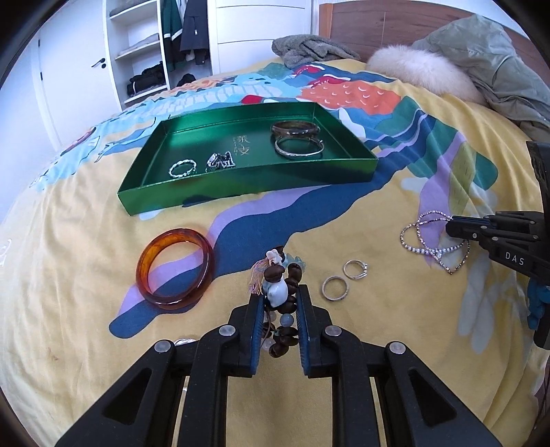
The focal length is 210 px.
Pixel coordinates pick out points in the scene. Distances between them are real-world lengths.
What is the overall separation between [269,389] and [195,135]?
36.9cm

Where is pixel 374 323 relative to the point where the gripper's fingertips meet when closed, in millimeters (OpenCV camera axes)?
(71, 31, 7)

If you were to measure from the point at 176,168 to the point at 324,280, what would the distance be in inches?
9.16

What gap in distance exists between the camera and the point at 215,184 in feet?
0.67

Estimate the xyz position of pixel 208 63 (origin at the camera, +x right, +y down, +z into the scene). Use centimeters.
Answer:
(-56.1, -133.6, 118.2)

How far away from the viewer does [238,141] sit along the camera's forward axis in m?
0.29

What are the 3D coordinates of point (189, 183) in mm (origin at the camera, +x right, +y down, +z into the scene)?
(-90, -51, 194)

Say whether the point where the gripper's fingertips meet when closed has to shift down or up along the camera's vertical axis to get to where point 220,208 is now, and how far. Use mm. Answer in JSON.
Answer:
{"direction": "up", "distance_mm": 60}

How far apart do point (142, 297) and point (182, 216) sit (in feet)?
0.30

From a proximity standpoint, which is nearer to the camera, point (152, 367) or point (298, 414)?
point (152, 367)

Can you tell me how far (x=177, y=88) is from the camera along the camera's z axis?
28.06 inches

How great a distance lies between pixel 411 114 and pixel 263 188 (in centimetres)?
32.7

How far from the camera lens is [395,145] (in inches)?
11.16

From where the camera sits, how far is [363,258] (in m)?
0.17

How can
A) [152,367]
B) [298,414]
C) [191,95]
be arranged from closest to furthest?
[152,367] → [298,414] → [191,95]

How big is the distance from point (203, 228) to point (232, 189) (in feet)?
0.17

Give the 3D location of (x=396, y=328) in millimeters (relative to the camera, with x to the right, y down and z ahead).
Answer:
(88, 72, 132)

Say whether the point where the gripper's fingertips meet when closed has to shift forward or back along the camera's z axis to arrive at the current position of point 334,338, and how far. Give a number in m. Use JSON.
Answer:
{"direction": "back", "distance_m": 0.058}

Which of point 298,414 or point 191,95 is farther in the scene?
point 191,95

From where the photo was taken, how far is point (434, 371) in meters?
0.10

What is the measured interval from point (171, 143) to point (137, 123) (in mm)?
264

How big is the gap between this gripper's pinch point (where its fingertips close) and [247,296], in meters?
0.03

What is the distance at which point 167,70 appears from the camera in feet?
3.21

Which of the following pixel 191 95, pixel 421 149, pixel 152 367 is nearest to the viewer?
pixel 152 367

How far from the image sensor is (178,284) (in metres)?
0.15

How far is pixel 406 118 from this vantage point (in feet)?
1.00

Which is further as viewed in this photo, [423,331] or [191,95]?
[191,95]
